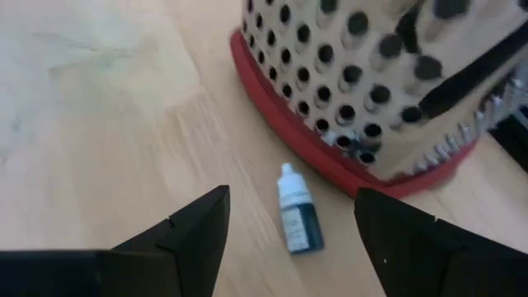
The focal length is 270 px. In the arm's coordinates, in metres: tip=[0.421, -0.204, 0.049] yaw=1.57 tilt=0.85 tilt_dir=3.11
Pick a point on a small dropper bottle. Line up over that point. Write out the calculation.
Small dropper bottle: pixel (305, 242)
Where the gripper would land: (284, 212)
Gap right in the picture ≈ 0.010 m
Gap up in the picture ≈ -0.015 m
Picture right, in the arm's axes = (cos(yaw), sin(yaw)) = (cos(1.57), sin(1.57)) = (0.001, 1.000)
Picture up, in the arm's axes = (-sin(yaw), cos(yaw)) = (-1.000, 0.001)
Move = gap right × picture right + gap up × picture up = 0.010 × (0.001, 1.000) + (-0.015) × (-1.000, 0.001) = (0.015, 0.010) m
Goal = tip + move = (0.421, -0.204) + (0.015, 0.010) = (0.436, -0.194) m
Distance to move = √(0.015² + 0.010²) = 0.018 m
Already lined up (within 0.02 m)? 0.018 < 0.02, so yes
